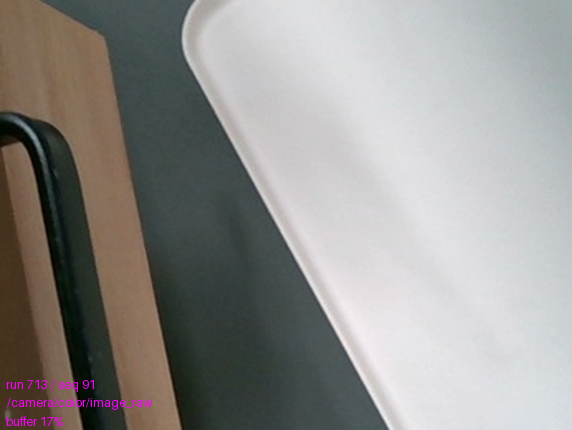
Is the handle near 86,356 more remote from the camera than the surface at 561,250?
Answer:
no
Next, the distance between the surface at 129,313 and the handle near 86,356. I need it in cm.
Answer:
around 8.3 cm
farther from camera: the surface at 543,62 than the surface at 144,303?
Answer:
yes
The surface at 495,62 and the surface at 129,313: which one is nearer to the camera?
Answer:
the surface at 129,313
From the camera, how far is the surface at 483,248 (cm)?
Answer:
around 39.5 cm
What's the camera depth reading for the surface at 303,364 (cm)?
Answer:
around 42.4 cm
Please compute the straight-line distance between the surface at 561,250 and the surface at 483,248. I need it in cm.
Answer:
around 4.4 cm
